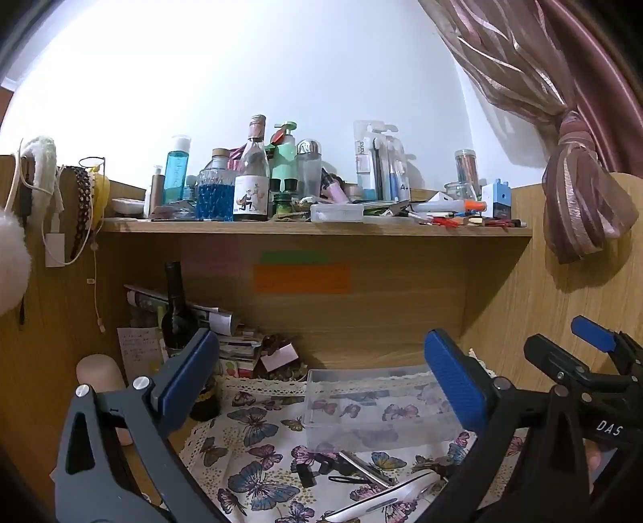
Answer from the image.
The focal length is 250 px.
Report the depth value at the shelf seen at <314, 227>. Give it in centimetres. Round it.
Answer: 30 cm
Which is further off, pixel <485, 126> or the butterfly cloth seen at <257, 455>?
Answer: pixel <485, 126>
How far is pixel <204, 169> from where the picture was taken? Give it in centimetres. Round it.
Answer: 32 cm
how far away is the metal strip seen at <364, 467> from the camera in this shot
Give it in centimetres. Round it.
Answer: 26 cm
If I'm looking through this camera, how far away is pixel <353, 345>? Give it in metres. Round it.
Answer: 0.54 m
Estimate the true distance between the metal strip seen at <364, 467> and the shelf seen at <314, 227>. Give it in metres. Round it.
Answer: 0.34 m
